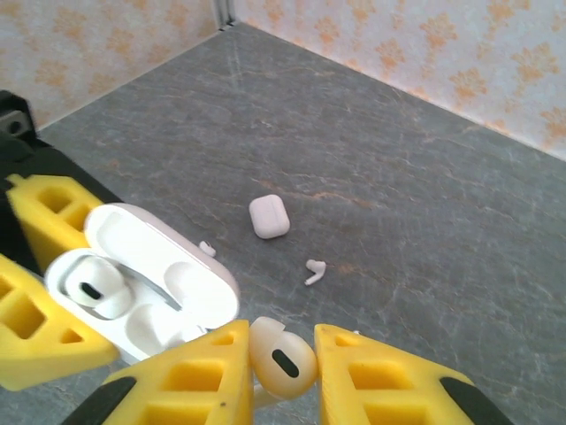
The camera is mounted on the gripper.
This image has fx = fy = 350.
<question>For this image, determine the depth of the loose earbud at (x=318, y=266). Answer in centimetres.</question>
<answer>39.6</answer>
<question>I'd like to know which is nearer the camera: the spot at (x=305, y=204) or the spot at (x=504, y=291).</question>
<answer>spot at (x=504, y=291)</answer>
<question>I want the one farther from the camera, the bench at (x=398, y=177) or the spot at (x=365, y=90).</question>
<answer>spot at (x=365, y=90)</answer>
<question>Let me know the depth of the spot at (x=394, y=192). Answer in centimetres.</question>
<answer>47.1</answer>
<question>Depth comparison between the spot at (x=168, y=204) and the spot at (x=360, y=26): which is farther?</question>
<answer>spot at (x=360, y=26)</answer>
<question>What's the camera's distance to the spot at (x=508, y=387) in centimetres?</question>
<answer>32.6</answer>
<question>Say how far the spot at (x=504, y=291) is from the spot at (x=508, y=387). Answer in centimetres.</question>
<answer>10.1</answer>
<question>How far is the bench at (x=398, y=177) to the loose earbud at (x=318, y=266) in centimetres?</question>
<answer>18.6</answer>
